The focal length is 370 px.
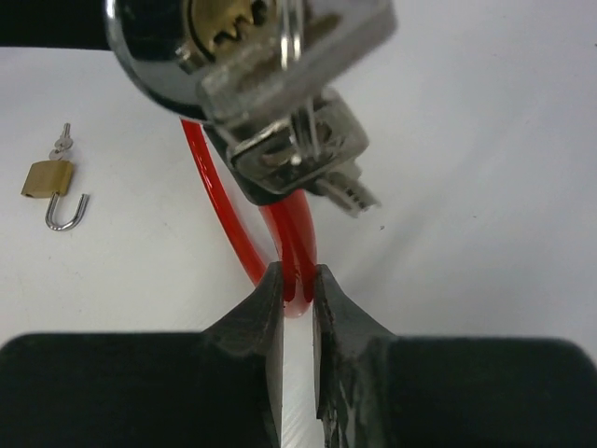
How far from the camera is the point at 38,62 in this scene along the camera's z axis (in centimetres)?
40.7

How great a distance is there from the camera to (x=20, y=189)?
322 millimetres

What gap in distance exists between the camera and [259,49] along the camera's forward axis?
68mm

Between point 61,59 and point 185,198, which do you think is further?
point 61,59

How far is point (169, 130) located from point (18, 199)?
14.5 centimetres

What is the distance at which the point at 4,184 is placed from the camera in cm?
32.8

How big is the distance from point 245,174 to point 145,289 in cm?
20.6

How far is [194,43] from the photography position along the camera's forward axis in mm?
71

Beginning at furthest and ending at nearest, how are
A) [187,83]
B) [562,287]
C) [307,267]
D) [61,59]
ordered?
[61,59] > [562,287] > [307,267] > [187,83]

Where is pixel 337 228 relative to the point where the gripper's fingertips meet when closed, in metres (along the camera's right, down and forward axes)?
(0.025, -0.019, 0.107)

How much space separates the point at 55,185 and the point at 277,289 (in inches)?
11.15

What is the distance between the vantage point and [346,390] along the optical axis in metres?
0.055

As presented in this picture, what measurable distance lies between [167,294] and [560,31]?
1.255 ft

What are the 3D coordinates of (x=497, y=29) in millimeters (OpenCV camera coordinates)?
(173, -176, 319)

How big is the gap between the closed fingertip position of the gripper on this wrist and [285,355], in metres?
0.095

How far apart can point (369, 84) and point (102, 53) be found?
298 millimetres

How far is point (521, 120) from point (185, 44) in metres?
0.280

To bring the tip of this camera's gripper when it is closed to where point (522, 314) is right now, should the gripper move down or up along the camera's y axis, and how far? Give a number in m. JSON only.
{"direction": "down", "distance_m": 0.032}

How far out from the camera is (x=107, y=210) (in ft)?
0.971

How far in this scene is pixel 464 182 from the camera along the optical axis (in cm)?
25.7

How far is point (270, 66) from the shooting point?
68mm

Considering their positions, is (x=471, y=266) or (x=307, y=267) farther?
(x=471, y=266)

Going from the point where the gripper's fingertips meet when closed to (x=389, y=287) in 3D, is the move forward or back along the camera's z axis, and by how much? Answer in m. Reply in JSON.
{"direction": "forward", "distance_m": 0.083}

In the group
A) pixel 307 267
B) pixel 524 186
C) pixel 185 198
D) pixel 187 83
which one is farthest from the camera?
pixel 185 198

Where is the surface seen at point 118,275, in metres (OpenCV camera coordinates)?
(-0.135, 0.035, 0.267)

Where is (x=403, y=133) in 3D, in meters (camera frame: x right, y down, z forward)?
(0.079, -0.074, 0.284)
